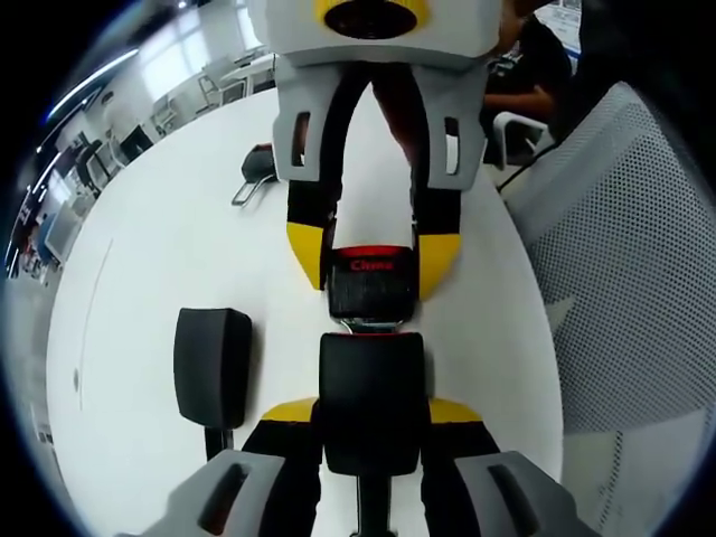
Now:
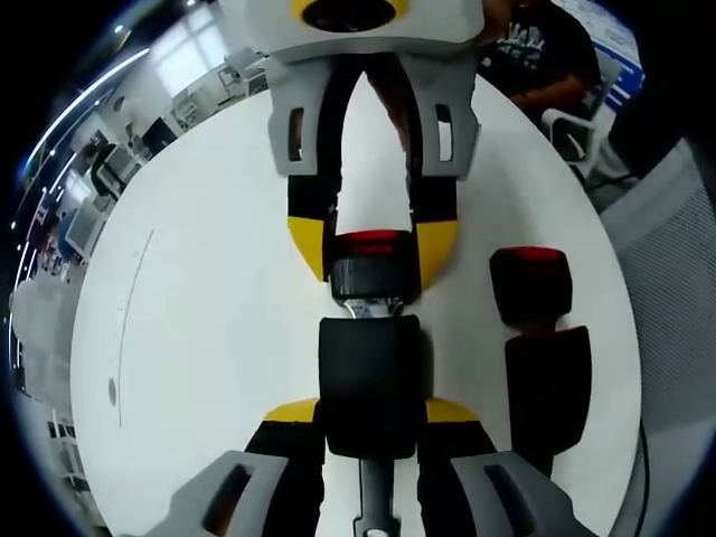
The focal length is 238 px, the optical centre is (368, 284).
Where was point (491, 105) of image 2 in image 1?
hidden
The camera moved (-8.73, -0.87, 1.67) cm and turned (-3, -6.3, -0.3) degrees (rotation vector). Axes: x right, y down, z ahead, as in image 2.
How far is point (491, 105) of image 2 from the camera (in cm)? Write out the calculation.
Same point in image 1: hidden, so can't triangulate
Depth by eye ≈ 23.5 cm
